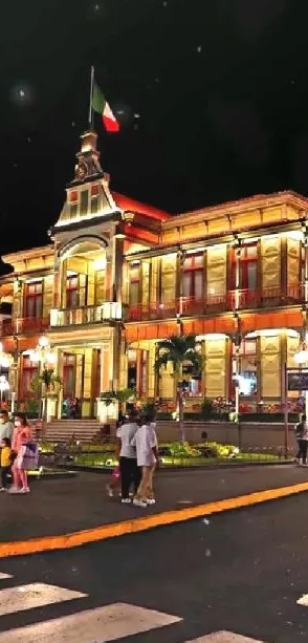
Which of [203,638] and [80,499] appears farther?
[80,499]

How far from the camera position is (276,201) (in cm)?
3417

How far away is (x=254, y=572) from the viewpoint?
27.9 feet

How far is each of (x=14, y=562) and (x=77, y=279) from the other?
113 ft

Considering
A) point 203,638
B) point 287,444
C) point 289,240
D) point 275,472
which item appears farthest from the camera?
point 289,240

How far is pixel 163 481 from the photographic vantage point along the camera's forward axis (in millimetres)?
18209

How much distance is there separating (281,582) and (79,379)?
34.1m

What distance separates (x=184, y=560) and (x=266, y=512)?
4.93 meters

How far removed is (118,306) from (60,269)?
17.3ft

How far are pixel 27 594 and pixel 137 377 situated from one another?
32.3 meters

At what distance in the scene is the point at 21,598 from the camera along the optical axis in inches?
276

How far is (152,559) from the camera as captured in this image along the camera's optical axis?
30.1 feet

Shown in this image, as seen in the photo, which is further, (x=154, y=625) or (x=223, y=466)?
(x=223, y=466)

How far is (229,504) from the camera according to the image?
46.8 feet

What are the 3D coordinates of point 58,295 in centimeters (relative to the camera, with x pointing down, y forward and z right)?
(-144, 4060, -527)

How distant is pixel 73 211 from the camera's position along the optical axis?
40.9 meters

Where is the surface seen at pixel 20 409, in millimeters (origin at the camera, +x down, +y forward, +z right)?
(5062, 42418, -7685)

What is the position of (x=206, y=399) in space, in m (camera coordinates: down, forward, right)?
(3.60, 34.36, 2.46)

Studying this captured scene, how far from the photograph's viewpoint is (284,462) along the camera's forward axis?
1008 inches

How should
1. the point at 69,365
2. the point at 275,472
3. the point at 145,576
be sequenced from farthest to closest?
the point at 69,365 > the point at 275,472 > the point at 145,576

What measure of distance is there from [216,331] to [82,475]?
1631 cm

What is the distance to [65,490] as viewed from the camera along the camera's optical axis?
16179 mm

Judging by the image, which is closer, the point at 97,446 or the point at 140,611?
the point at 140,611
